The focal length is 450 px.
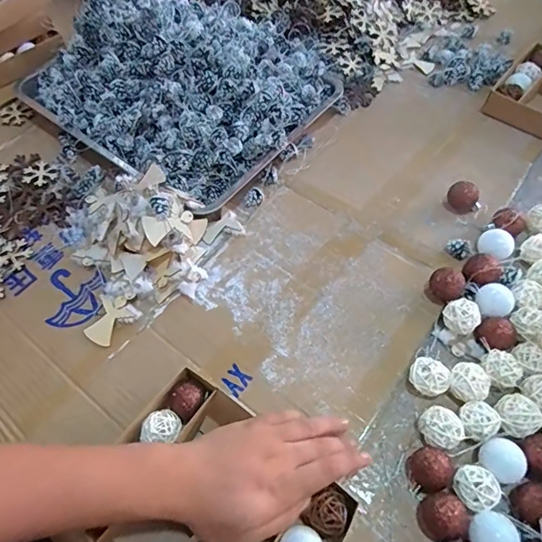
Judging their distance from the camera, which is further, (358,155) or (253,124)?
(358,155)

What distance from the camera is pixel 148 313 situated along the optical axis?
0.533 m

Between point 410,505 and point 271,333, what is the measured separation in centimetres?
21.4

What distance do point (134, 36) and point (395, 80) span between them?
1.398ft

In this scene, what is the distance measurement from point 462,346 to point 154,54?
1.812 feet

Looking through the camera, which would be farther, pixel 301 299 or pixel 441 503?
pixel 301 299

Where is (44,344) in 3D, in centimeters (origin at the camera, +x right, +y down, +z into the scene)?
(-26.7, 8.6, 52.2)

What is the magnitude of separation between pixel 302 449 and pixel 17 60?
0.783m

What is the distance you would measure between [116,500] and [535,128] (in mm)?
728

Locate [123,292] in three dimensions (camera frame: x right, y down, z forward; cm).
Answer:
(-17.8, 2.6, 53.5)

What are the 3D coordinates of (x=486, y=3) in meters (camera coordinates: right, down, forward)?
(0.408, -0.509, 0.859)

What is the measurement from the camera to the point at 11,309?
54.7cm

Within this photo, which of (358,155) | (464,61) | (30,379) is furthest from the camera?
(464,61)

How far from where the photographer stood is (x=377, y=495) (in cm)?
44.8

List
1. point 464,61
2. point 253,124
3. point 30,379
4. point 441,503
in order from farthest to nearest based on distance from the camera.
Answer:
point 464,61
point 253,124
point 30,379
point 441,503

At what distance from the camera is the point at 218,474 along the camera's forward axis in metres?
0.372

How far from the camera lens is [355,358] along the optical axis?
512 mm

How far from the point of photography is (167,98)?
613 mm

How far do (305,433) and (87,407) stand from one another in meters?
0.237

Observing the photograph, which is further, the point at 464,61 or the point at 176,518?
the point at 464,61

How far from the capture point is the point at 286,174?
25.62 inches

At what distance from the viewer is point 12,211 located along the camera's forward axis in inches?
23.82

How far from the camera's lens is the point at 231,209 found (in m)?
0.611
